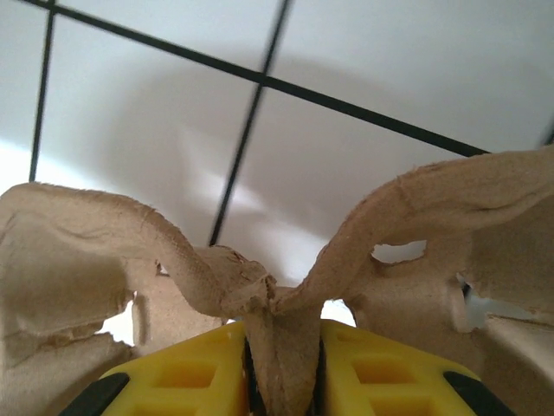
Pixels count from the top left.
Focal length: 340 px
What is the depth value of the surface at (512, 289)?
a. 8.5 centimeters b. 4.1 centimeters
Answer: a
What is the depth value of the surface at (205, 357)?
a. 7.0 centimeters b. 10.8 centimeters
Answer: a
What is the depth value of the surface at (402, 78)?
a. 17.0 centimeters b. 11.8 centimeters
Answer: b
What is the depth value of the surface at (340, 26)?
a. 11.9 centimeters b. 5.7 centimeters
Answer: a
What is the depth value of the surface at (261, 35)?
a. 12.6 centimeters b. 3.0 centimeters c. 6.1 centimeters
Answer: a
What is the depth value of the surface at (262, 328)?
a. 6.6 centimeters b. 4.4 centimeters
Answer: a
